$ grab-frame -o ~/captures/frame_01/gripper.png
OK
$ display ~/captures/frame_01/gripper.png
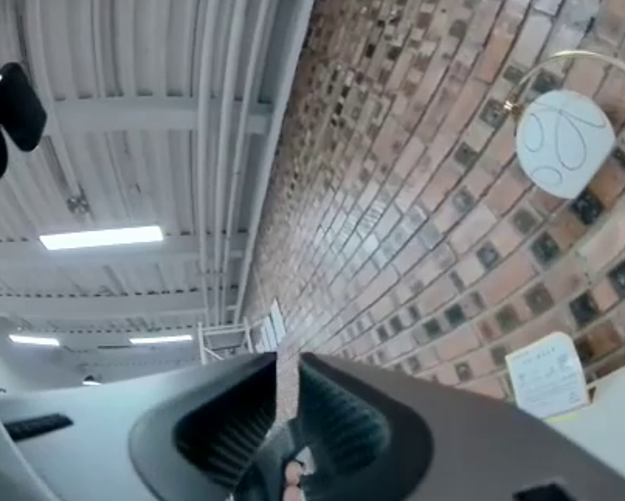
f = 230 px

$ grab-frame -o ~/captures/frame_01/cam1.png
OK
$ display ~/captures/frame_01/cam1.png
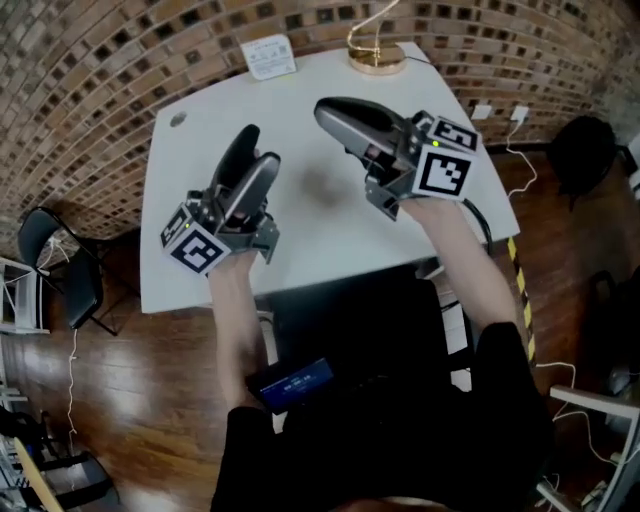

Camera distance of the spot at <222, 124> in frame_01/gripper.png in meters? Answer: Approx. 1.39 m.
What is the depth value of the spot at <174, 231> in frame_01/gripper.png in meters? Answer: Approx. 2.66 m.
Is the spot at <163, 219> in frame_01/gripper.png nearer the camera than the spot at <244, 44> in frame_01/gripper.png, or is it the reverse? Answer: The spot at <244, 44> in frame_01/gripper.png.
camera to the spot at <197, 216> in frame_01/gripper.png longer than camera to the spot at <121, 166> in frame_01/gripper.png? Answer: Yes.
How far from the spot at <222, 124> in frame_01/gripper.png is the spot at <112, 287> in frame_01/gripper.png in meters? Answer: Approx. 3.56 m.
